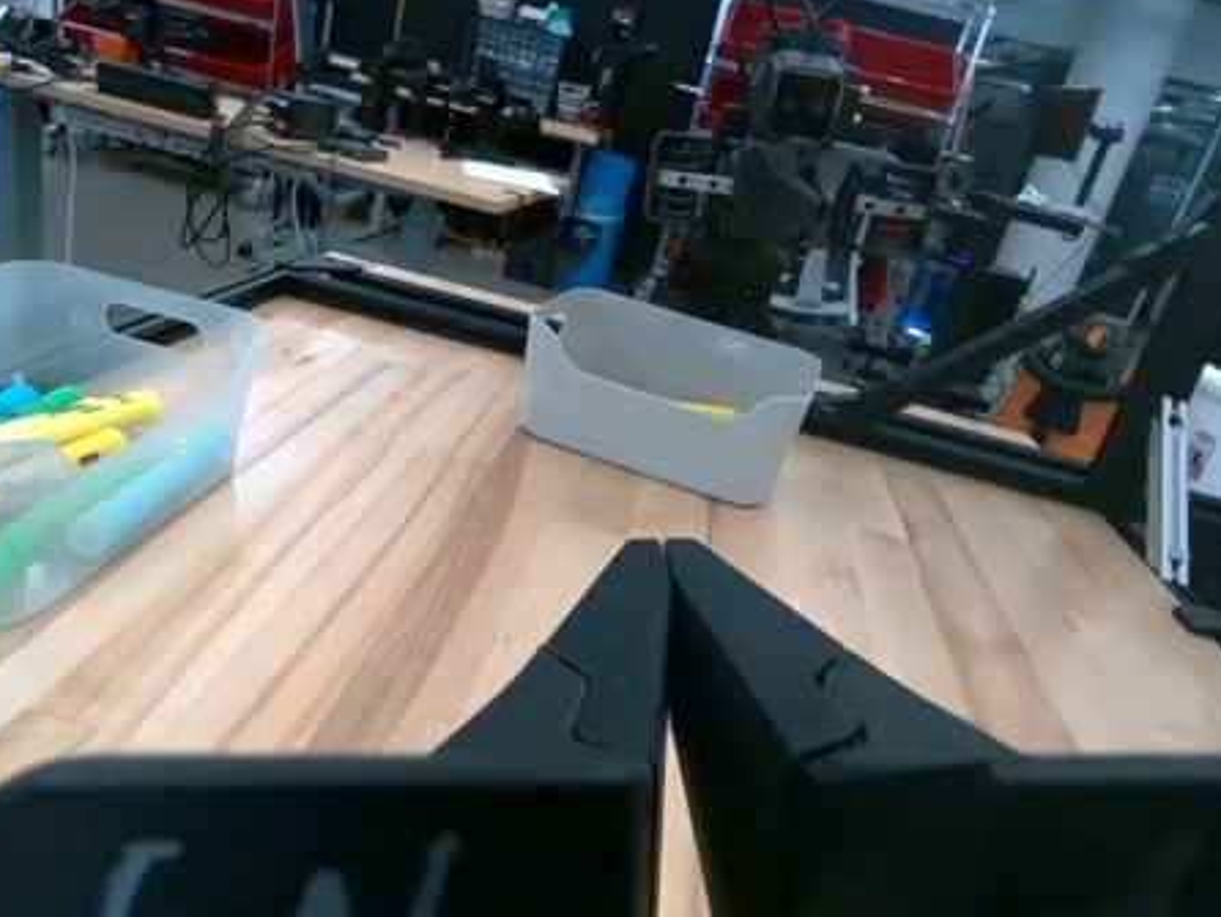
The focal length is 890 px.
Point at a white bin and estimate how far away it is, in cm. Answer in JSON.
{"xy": [639, 359], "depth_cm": 68.3}
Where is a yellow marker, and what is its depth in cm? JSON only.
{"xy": [78, 420], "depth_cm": 43.3}
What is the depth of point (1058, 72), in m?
3.78
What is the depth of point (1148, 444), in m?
0.71
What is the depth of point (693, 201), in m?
0.59
